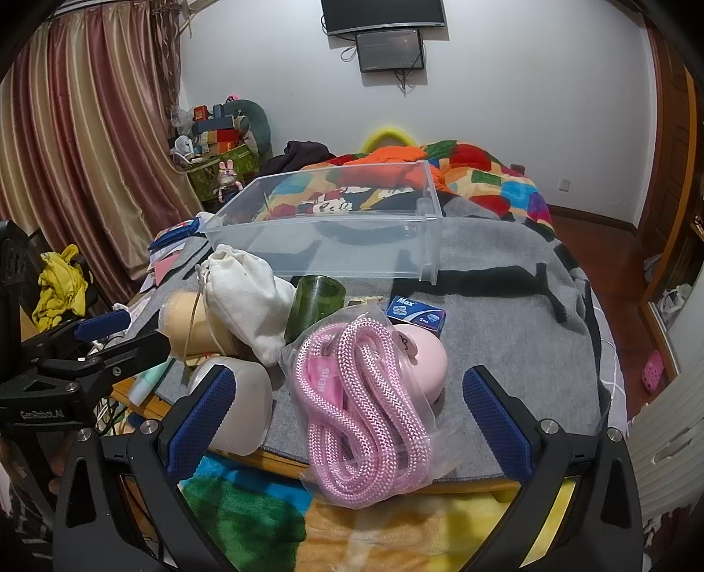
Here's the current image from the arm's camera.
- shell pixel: can't see any shell
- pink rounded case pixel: 423,357
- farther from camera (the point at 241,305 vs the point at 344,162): the point at 344,162
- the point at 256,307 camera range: 19 centimetres
